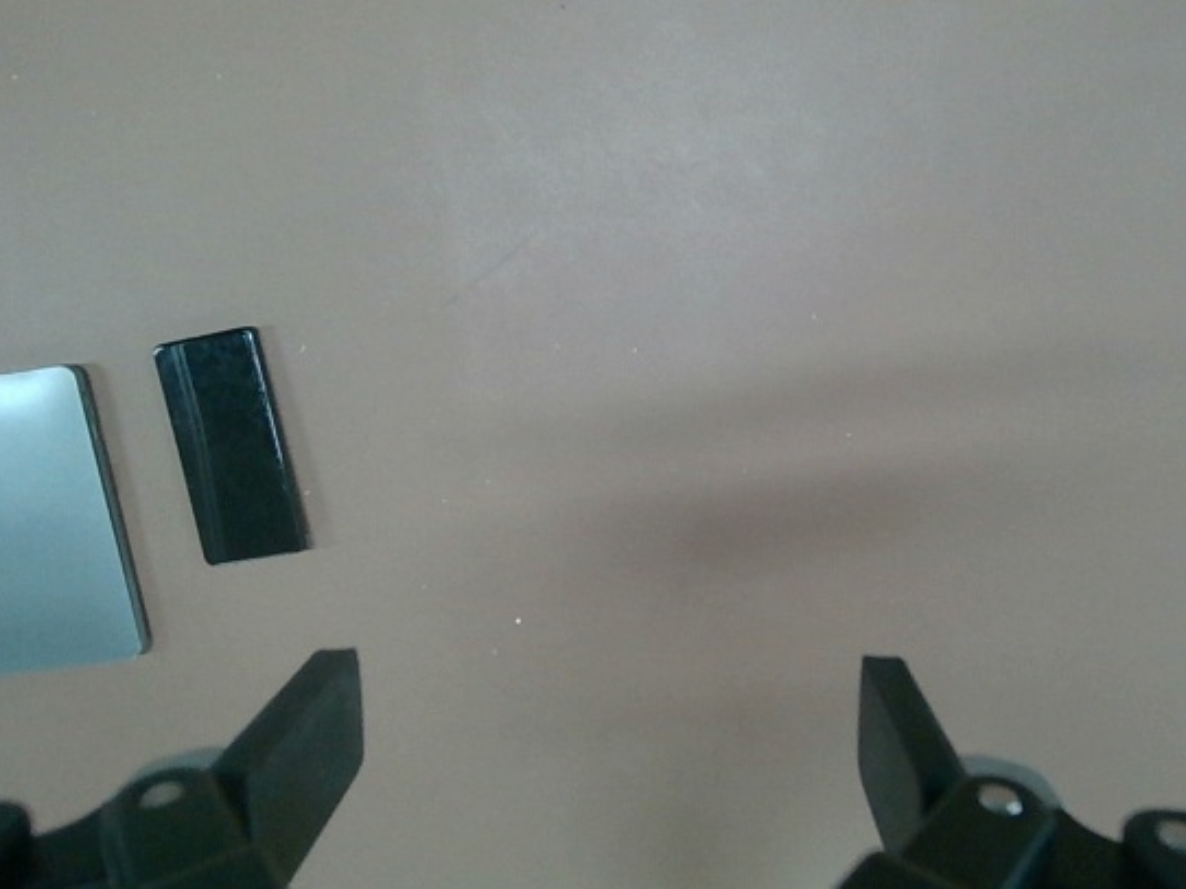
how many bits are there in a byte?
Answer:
there are eight bits in a byte.
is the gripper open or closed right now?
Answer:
it's open, with a wide gap between the two fingers.
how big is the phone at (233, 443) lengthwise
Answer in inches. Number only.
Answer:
6.2
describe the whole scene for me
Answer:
a plain brownish-grey surface fills most of the view, with a few tiny specks and some soft shadows on it. over on the left there's a glossy black rectangular object next to a flat silvery one that's cut off by the edge of the photo. two dark gripper fingers poke in from the bottom corners.
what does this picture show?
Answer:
a gripper's view of a mostly bare brownish-grey surface with a shiny black rectangular object and a flat silvery one on the left.
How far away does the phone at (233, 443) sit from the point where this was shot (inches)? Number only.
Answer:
22.7
